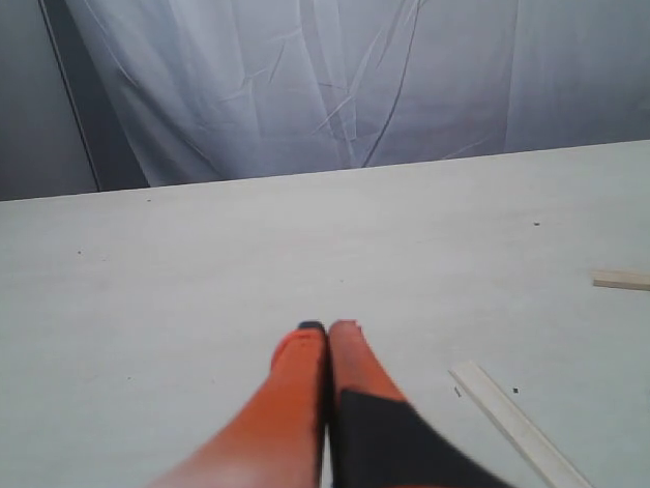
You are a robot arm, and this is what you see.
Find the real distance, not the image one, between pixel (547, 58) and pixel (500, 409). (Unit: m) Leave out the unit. 0.630
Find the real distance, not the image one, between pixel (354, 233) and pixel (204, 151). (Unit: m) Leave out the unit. 0.457
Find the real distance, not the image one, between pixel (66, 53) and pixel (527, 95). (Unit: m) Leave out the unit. 0.809
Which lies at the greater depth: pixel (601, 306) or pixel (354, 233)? pixel (354, 233)
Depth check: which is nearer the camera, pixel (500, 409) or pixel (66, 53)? pixel (500, 409)
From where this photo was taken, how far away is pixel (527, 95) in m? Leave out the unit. 0.811
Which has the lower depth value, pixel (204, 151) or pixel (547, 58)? pixel (547, 58)
